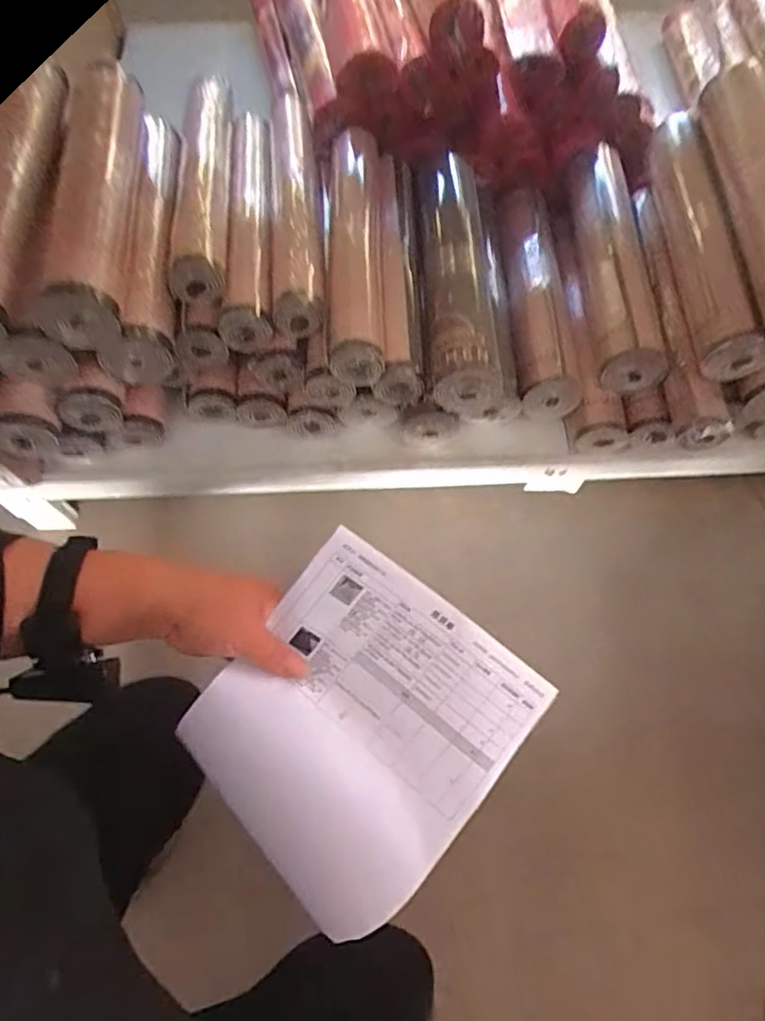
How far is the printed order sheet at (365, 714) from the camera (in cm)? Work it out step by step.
Endpoints: (463, 613), (266, 860)
Real size ≈ 24.1 cm
Size in the image = sqrt((463 - 266)^2 + (860 - 613)^2) = 316 px
Focal length ≈ 610 px
Depth = focal length * real size / size in the image = 610 * 24.1 / 316 = 46.5 cm
